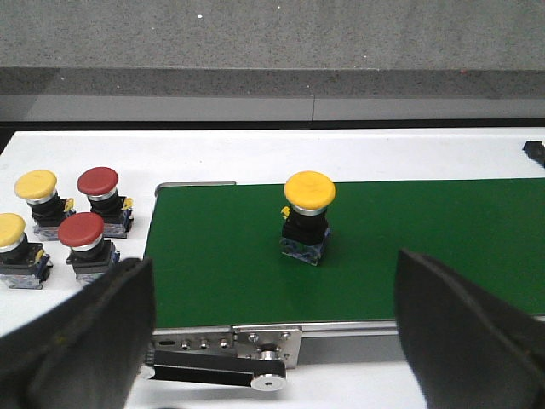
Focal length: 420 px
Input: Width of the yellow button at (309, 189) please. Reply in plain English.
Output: Best guess: 1.5 inches.
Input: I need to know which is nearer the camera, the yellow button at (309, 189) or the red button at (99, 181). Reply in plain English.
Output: The yellow button is closest.
